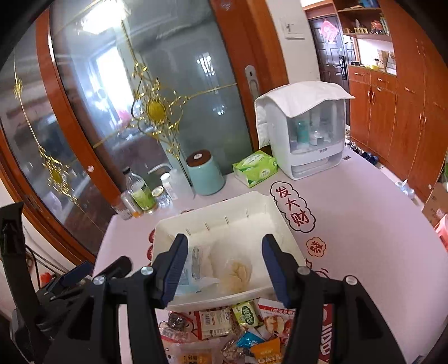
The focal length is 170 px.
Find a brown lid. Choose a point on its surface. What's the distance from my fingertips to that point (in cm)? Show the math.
Where the fingertips would meet: at (226, 239), depth ≈ 12.9 cm
Brown lid: at (199, 157), depth ≈ 56.2 cm
Ahead = object depth - fingertip depth = 56.2 - 12.9 = 43.3 cm
Right of the fingertips ≈ -8.5 cm
Down from the fingertips ≈ -15.5 cm
Straight-line distance = √(ahead² + right² + down²) = √(43.3² + (-8.5)² + (-15.5)²) = 46.8 cm
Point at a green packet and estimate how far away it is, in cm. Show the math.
Position in the image: (259, 166)
Opposite edges: (249, 156), (262, 180)
Apparent size = √((262 - 249)² + (180 - 156)²) = 27 px
True size ≈ 9.8 cm
Distance = focal length × true size / apparent size = 170 × 9.8 / 27 = 61.7 cm
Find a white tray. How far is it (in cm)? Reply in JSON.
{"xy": [237, 224], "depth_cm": 48.1}
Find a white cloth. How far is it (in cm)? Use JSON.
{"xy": [294, 99], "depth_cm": 37.7}
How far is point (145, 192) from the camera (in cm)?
58.8
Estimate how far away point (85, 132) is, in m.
0.475
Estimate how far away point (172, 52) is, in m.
0.401
